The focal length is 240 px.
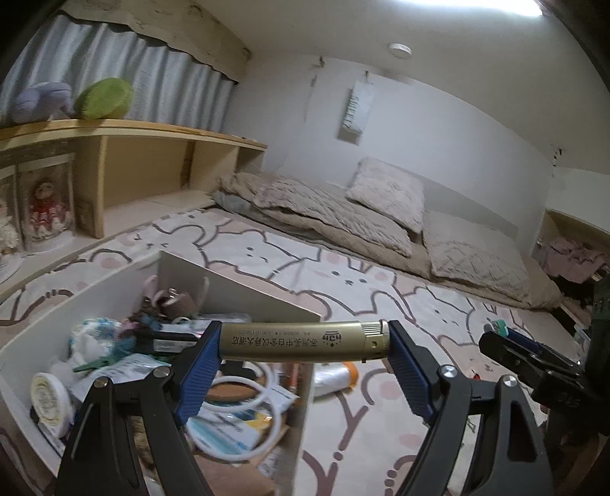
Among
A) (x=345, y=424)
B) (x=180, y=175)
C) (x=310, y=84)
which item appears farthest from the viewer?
(x=310, y=84)

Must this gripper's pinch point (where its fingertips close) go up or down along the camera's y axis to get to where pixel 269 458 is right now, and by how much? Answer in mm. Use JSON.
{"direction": "down", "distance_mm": 152}

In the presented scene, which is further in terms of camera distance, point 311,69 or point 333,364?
point 311,69

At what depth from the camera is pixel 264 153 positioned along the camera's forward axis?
49.58 inches

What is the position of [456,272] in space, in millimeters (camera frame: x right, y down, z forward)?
(649, 44, 838)

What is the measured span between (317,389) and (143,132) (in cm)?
66.3

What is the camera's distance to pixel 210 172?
992mm

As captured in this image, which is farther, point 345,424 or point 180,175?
point 180,175

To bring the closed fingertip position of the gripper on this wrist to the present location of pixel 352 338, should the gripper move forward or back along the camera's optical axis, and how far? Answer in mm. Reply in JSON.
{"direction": "back", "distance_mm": 30}

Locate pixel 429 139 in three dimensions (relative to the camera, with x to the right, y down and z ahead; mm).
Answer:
(706, -681, 1031)

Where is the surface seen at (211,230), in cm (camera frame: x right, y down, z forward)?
(-29.3, -10.0, 70.6)

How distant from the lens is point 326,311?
0.52 meters

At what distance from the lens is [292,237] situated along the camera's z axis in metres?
0.89

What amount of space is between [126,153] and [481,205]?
5.871 feet

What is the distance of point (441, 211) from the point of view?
45.83 inches

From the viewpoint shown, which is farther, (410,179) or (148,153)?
(410,179)

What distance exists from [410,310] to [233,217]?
2.317ft

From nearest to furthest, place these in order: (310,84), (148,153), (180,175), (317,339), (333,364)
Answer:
(317,339)
(333,364)
(148,153)
(180,175)
(310,84)

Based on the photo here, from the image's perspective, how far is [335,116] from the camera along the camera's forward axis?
3.617ft

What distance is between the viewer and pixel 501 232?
1.00 m

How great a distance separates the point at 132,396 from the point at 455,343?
2.129ft

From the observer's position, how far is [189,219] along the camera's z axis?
0.71 meters

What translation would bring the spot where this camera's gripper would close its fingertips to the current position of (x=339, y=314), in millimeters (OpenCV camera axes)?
(83, 85, 387)

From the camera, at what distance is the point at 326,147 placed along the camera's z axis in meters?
1.18

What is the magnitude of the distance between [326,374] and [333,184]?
1129 mm

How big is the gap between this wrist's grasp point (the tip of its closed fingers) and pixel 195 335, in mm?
144
